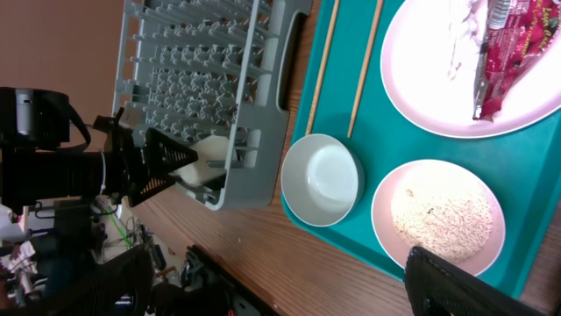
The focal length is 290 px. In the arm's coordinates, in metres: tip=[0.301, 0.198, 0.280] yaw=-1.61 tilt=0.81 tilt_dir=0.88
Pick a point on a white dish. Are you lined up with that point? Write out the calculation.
White dish: at (435, 105)
Where the gripper would land if lowered straight down: (443, 195)
Offset right in the image ≈ -0.008 m
Offset up in the image ≈ 0.100 m
Image right, in the arm's axes = (cos(yaw), sin(yaw)) = (cos(-1.61), sin(-1.61)) = (-0.039, -0.999)
Image up, in the arm's axes = (-sin(yaw), cos(yaw)) = (0.999, -0.039)
Move = offset right × image right + offset up × image up = -0.008 × (-0.039, -0.999) + 0.100 × (0.999, -0.039) = (0.100, 0.004) m
New position = tip + move = (0.301, 0.198) + (0.100, 0.004) = (0.401, 0.202) m
Length of the move = √(0.100² + 0.004²) = 0.100 m
Lined up (within 0.02 m)? 0.100 ≥ 0.02, so no
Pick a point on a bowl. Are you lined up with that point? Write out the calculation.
Bowl: at (322, 174)
Where the gripper would land if lowered straight down: (443, 195)
Offset right in the image ≈ -0.158 m
Offset up in the image ≈ 0.019 m
Image right, in the arm's axes = (cos(yaw), sin(yaw)) = (cos(-1.61), sin(-1.61)) = (-0.039, -0.999)
Image up, in the arm's axes = (-sin(yaw), cos(yaw)) = (0.999, -0.039)
Move = offset right × image right + offset up × image up = -0.158 × (-0.039, -0.999) + 0.019 × (0.999, -0.039) = (0.025, 0.157) m
New position = tip + move = (0.301, 0.198) + (0.025, 0.157) = (0.326, 0.355) m
Length of the move = √(0.025² + 0.157²) = 0.159 m
Lined up (within 0.02 m)? 0.159 ≥ 0.02, so no
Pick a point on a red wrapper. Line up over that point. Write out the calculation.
Red wrapper: at (522, 21)
Where the gripper would land if lowered straight down: (443, 195)
Offset right in the image ≈ 0.068 m
Offset up in the image ≈ 0.164 m
Image right, in the arm's axes = (cos(yaw), sin(yaw)) = (cos(-1.61), sin(-1.61)) = (-0.039, -0.999)
Image up, in the arm's axes = (-sin(yaw), cos(yaw)) = (0.999, -0.039)
Move = offset right × image right + offset up × image up = 0.068 × (-0.039, -0.999) + 0.164 × (0.999, -0.039) = (0.161, -0.074) m
New position = tip + move = (0.301, 0.198) + (0.161, -0.074) = (0.462, 0.124) m
Length of the move = √(0.161² + (-0.074)²) = 0.177 m
Lined up before moving (within 0.02 m)? 0.177 ≥ 0.02, so no
